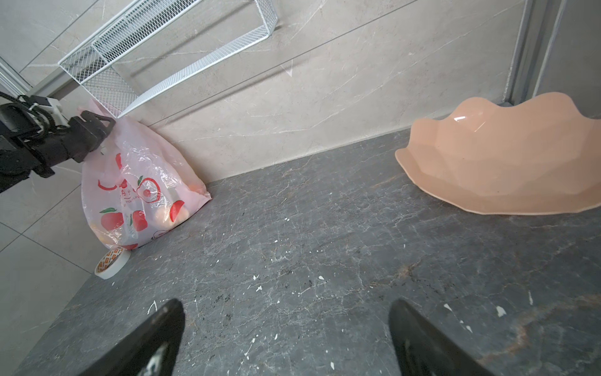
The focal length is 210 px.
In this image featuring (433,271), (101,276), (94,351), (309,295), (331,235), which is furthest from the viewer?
(101,276)

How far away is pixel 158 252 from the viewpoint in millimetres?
567

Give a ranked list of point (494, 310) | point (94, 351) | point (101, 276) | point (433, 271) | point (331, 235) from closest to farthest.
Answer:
point (494, 310), point (433, 271), point (331, 235), point (94, 351), point (101, 276)

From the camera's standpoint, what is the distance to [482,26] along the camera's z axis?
40.0 centimetres

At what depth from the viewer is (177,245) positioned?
554mm

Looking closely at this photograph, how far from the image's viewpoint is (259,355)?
0.963 feet

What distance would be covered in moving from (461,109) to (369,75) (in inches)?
7.53

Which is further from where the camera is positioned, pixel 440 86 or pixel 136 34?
pixel 440 86

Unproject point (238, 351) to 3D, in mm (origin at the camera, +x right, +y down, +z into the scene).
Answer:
(-71, 224, 309)

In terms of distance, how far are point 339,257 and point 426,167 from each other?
0.215 m

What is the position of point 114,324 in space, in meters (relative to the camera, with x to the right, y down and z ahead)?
(-0.369, 0.271, 0.448)

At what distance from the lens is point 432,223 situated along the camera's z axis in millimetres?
325

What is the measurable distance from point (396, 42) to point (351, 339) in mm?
510

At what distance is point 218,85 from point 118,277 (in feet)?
1.789

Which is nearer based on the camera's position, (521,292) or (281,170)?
(521,292)

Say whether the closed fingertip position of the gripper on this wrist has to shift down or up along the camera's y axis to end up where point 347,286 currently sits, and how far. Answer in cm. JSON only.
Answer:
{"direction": "down", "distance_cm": 8.5}

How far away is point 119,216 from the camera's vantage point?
586 millimetres

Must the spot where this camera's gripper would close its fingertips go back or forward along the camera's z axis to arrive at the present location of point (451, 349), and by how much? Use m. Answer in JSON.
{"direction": "back", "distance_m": 0.032}

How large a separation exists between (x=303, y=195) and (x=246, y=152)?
0.270 metres

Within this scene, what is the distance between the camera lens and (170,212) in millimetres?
590

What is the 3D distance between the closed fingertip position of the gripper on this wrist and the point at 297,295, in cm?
26.1

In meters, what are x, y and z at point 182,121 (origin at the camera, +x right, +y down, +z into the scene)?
(-0.314, -0.187, 0.628)

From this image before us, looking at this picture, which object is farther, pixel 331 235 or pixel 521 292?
pixel 331 235

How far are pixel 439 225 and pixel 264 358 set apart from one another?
312mm

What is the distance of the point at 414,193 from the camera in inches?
14.79

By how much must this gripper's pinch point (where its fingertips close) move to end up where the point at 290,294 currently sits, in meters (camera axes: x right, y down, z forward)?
(0.006, 0.109, 0.242)

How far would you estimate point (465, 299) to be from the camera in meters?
0.248
